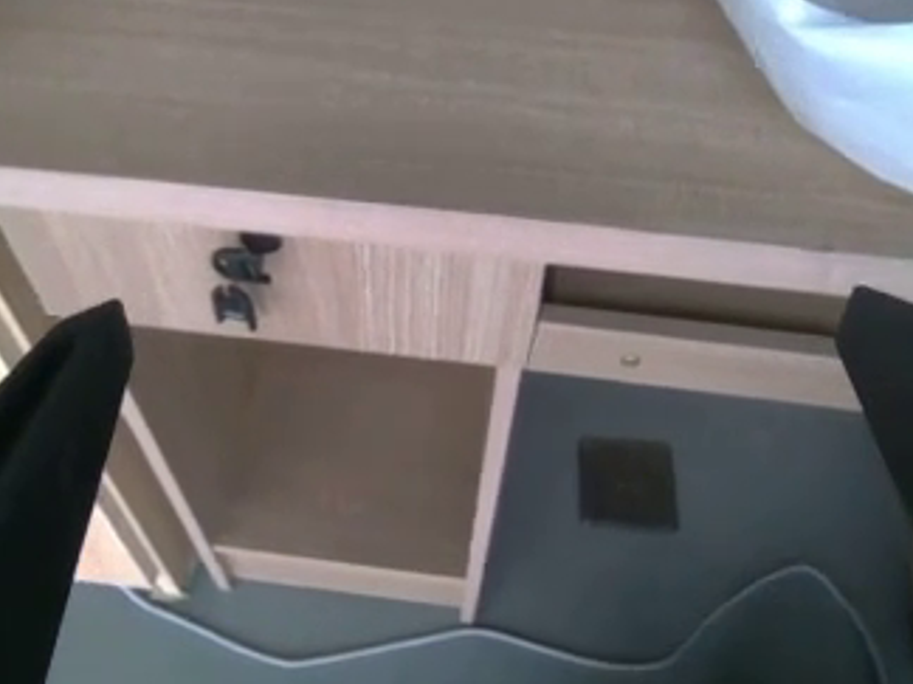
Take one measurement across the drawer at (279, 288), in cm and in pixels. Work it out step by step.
Physical span ~ 27.8 cm
Endpoints: (21, 260), (534, 317)
Span in the image = sqrt((534 - 21)**2 + (317 - 260)**2) = 516 px
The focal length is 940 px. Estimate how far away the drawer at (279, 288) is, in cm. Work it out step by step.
Distance = focal length * physical span / span in the image = 940 * 27.8 / 516 = 50.6 cm
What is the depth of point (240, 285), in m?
0.49
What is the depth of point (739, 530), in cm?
106.8
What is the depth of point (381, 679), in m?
0.98
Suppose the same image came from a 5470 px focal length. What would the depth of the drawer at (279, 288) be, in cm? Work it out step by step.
Distance = focal length * physical span / span in the image = 5470 * 27.8 / 516 = 294.7 cm
